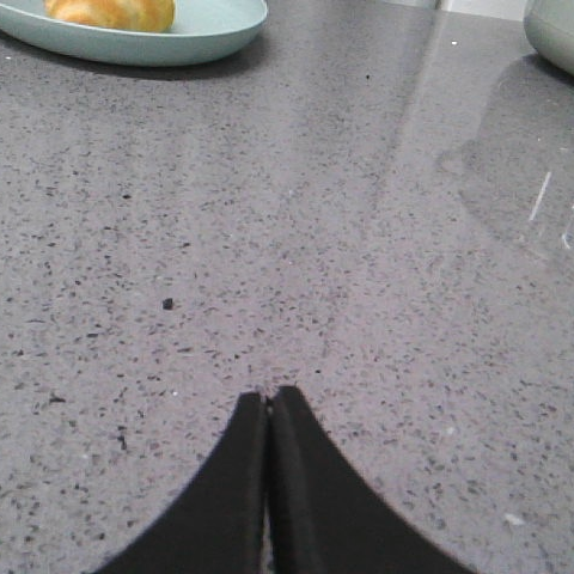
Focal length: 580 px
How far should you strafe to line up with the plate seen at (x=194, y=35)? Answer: 45 mm left
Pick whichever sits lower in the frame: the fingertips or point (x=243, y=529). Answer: Point (x=243, y=529)
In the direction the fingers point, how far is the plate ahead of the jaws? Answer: Around 281 mm
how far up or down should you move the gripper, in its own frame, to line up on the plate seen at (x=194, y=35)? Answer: 81 mm up
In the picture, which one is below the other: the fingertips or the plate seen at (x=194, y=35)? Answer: The fingertips
